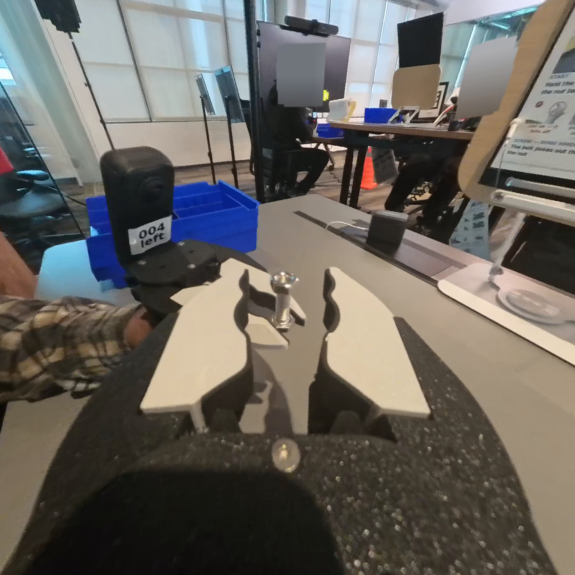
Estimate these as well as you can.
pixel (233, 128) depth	455.7 cm.
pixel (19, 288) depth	58.7 cm.
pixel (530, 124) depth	30.1 cm.
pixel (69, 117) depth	320.5 cm.
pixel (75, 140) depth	334.4 cm.
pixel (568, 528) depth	18.3 cm.
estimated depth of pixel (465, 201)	112.6 cm.
